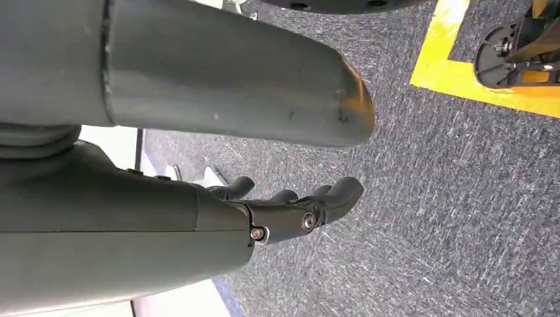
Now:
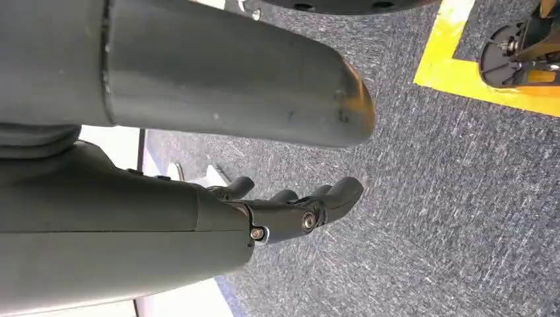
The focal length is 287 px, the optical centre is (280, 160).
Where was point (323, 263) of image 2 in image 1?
[321, 264]
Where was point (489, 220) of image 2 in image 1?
[486, 220]
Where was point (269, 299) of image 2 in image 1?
[267, 301]
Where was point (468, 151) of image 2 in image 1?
[464, 151]
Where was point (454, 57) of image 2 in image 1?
[449, 58]
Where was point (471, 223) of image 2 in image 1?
[468, 223]
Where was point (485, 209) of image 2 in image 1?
[481, 209]
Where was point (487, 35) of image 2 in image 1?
[482, 36]
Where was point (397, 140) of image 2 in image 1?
[395, 140]
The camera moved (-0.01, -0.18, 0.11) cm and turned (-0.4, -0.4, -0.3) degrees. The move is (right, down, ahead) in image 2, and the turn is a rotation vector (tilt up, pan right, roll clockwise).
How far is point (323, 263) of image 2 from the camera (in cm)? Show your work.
Same point in image 1: (321, 264)
Lens distortion: small
With the camera's turn undone = (321, 264) rotated by (0.4, 0.4, 0.3) degrees = (322, 262)
Parallax in x = 322 - 323 = -1 px, too small to triangulate
Depth: about 65.9 cm
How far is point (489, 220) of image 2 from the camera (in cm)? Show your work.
Same point in image 1: (486, 220)
Lens distortion: small
With the camera's turn undone = (486, 220) rotated by (0.4, 0.4, 0.3) degrees = (488, 219)
Parallax in x = 488 - 489 = -1 px, too small to triangulate
Depth: about 39.8 cm
